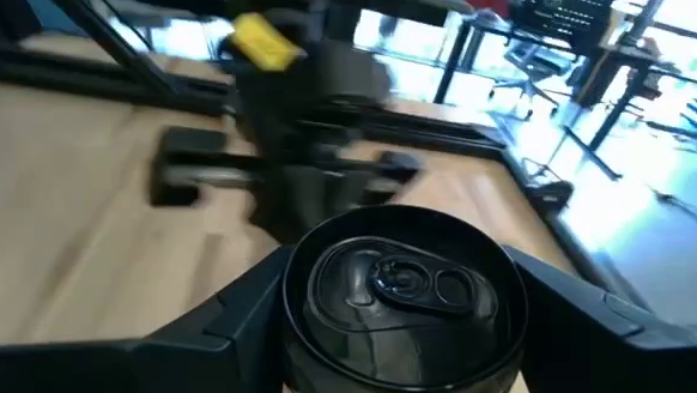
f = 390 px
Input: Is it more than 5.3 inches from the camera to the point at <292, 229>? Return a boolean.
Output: True
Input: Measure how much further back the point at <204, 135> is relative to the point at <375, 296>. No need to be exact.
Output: 5 inches
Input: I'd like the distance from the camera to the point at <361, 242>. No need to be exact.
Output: 4 inches
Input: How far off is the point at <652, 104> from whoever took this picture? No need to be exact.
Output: 144 inches
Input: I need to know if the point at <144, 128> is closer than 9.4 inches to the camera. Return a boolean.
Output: False
